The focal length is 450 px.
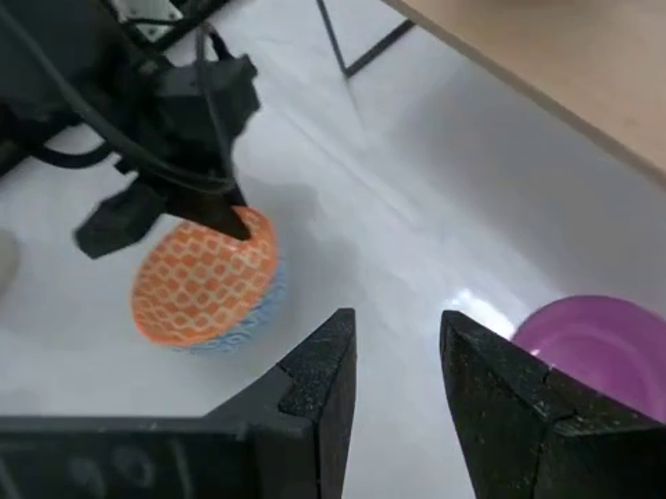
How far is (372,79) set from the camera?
45.0 centimetres

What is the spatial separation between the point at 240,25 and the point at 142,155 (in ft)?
1.14

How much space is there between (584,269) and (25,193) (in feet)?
1.89

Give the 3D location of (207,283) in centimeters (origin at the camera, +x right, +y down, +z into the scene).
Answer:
(-9.9, 2.7, 36.2)

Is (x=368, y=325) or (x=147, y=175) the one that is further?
(x=368, y=325)

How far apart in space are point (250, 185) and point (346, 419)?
0.38 meters

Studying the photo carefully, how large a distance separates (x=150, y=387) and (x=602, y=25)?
16.35 inches

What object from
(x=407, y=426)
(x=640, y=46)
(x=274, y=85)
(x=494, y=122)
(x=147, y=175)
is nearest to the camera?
(x=640, y=46)

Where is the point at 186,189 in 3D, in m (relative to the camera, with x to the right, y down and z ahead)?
(-0.091, -0.038, 0.285)

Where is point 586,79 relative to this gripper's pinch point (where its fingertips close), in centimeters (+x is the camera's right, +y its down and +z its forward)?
(11.4, -10.7, 11.5)

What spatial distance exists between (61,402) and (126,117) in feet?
0.92

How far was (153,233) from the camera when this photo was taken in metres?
0.45

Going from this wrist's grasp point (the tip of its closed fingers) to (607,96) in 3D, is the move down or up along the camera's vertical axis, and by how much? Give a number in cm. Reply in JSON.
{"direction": "up", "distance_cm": 9.6}

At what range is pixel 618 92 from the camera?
0.706ft

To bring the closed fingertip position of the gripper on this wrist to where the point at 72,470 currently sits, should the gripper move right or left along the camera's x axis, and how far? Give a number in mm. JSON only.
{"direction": "left", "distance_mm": 37}

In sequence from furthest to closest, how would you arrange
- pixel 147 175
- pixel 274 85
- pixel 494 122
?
pixel 274 85 > pixel 494 122 > pixel 147 175

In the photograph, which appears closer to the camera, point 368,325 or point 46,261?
point 368,325

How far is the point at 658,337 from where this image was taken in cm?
27.7

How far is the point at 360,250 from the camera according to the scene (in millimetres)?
386

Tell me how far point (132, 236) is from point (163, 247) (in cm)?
11.5

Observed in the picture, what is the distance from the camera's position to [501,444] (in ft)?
0.22

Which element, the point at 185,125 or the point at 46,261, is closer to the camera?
the point at 185,125

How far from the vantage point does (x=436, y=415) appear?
1.060ft

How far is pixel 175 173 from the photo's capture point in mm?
273

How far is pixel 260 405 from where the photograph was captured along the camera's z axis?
6.2 cm

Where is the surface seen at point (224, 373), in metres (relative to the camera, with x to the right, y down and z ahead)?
(-0.090, 0.104, 0.378)

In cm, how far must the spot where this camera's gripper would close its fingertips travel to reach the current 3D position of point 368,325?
25.6
